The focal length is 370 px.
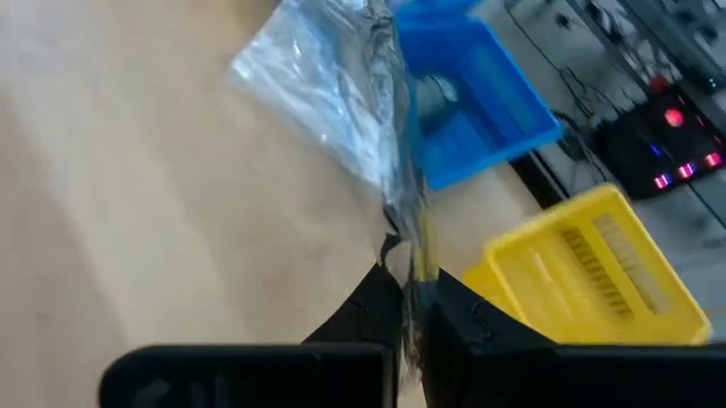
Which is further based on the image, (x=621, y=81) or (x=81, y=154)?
(x=621, y=81)

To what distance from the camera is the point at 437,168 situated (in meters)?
0.282

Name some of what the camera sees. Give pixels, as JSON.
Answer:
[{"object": "clear wrap", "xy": [407, 265]}]

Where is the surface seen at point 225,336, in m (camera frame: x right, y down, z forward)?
(-0.068, 0.063, 0.176)

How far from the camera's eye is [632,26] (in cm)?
228.9

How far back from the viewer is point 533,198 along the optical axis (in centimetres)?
31.7

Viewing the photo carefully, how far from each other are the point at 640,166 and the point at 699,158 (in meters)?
0.241

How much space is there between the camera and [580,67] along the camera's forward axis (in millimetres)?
2504

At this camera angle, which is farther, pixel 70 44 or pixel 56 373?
pixel 70 44

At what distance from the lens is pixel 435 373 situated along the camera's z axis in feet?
0.247

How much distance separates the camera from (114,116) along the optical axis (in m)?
0.201

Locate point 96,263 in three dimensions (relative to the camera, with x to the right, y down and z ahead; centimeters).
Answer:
(-12.4, 2.6, 16.8)

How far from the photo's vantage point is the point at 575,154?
78.22 inches

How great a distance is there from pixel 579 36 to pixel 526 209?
301.4cm

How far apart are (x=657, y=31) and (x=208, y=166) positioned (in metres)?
2.563

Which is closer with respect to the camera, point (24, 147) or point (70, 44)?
point (24, 147)

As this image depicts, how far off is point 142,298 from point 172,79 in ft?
0.443

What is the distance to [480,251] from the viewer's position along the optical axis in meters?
0.268
